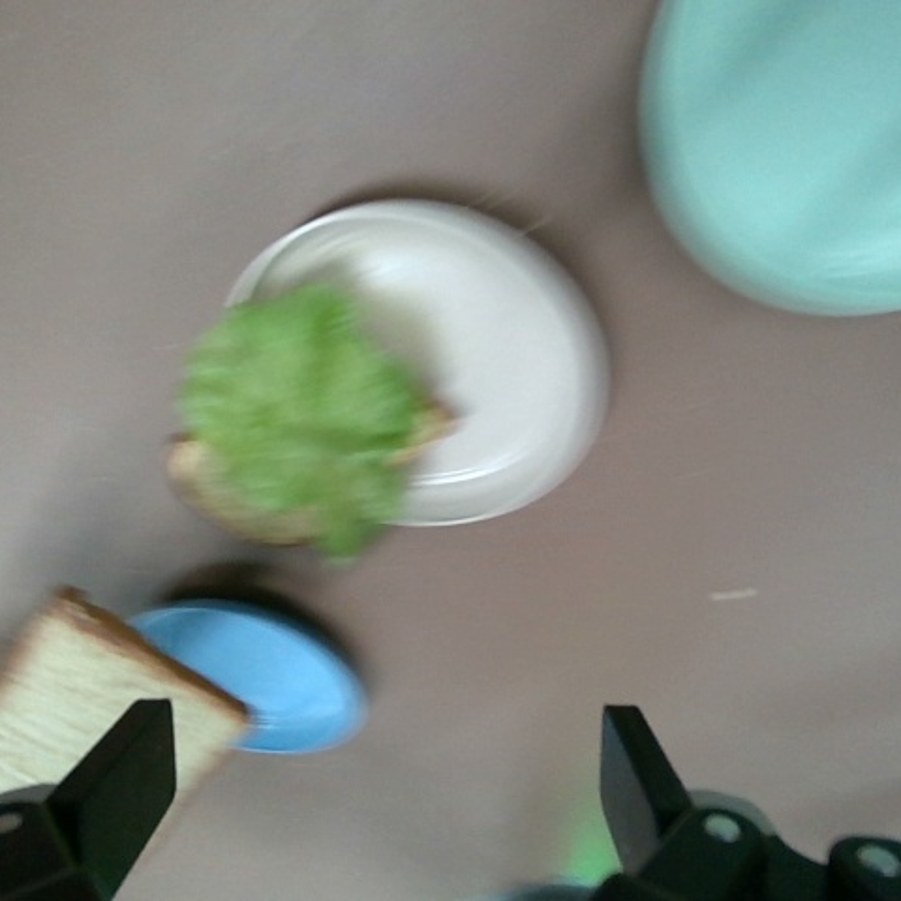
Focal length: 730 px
Measure the gap from the fingertips to the lettuce at column 306, row 413.
[1] 91.8 centimetres
[2] 23.2 centimetres
[3] 46.2 centimetres

2

Measure the gap from the fingertips to the bread at column 76, row 667.
[1] 32.3 centimetres
[2] 46.9 centimetres
[3] 22.2 centimetres

1

